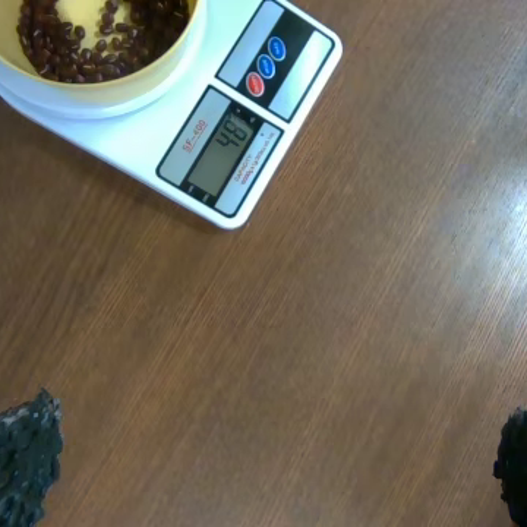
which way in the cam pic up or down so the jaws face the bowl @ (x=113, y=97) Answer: up
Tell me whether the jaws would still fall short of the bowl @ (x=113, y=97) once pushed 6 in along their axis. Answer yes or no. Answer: Yes
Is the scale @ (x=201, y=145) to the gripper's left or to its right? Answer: left
